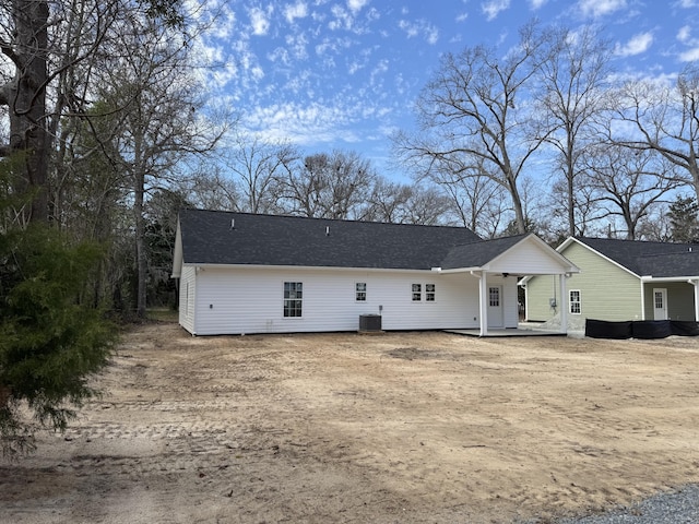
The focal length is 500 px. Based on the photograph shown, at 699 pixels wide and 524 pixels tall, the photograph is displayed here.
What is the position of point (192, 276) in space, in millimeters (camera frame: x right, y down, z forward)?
(-6036, 568, 19109)

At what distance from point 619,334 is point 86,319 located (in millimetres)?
19362

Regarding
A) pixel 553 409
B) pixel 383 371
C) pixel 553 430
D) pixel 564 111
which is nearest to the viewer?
pixel 553 430

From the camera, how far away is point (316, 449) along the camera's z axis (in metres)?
5.24

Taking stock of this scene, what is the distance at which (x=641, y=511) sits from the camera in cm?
377

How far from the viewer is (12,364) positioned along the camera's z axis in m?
3.58

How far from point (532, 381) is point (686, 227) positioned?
47.2 metres

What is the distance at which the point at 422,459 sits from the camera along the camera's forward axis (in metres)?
4.96

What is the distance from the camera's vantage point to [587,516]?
3672mm

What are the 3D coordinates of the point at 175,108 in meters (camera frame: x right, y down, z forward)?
(-3.23, -2.85, 9.21)

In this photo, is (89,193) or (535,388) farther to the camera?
(89,193)

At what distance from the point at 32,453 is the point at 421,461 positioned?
3.83 metres

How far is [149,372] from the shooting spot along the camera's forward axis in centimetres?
1026

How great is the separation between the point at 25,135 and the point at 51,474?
383 cm

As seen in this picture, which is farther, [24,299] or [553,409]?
[553,409]

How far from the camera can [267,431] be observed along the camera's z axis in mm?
5898

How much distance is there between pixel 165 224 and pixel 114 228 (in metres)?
5.93

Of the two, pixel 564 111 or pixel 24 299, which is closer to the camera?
pixel 24 299

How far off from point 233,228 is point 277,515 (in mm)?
17298

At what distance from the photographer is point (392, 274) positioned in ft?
66.7

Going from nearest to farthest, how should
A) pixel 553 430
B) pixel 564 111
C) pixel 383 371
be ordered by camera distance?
1. pixel 553 430
2. pixel 383 371
3. pixel 564 111

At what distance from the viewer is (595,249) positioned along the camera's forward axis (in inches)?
998

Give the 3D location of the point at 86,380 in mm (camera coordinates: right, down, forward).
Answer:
(-2233, 1008, 4219)
